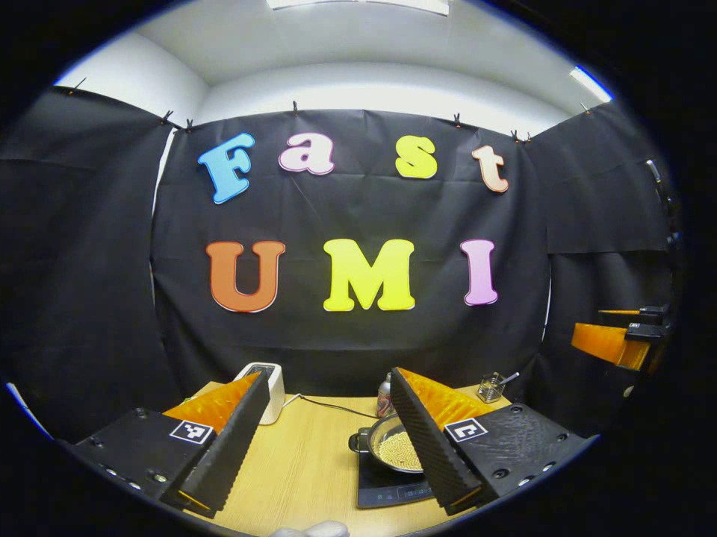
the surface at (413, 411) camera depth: 0.100 metres
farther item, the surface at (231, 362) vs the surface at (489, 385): The surface at (231, 362)
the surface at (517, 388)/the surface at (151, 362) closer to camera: The surface at (151, 362)
